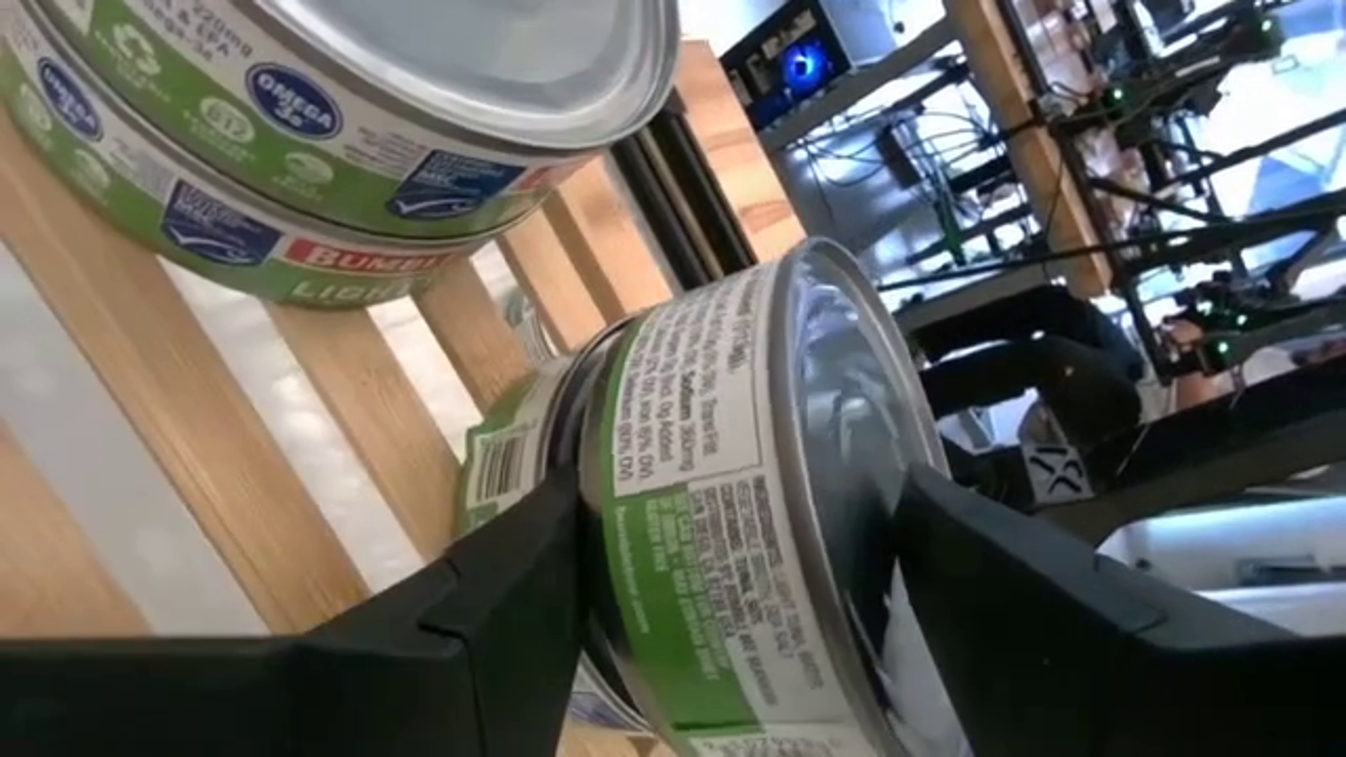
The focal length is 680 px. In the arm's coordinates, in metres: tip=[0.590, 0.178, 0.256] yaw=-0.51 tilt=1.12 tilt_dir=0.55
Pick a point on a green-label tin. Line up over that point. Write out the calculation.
Green-label tin: at (735, 463)
Going straight down, the gripper lands at: (742, 503)
Error right in the picture ≈ -0.022 m
Error up in the picture ≈ -0.006 m (as if seen from straight overhead; perspective puts the point's pixel above the landing spot)
Picture right, in the arm's axes = (cos(yaw), sin(yaw)) = (cos(-0.51), sin(-0.51)) = (0.873, -0.488)
Picture up, in the arm's axes = (-sin(yaw), cos(yaw)) = (0.488, 0.873)
Move = error right · picture right + error up · picture up = -0.022 · (0.873, -0.488) + (-0.006) · (0.488, 0.873) = (-0.022, 0.005) m
Goal = tip + move = (0.590, 0.178) + (-0.022, 0.005) = (0.568, 0.183) m
Length of the move = √((-0.022)² + 0.005²) = 0.023 m
Already lined up (within 0.02 m)? 0.023 ≥ 0.02, so no
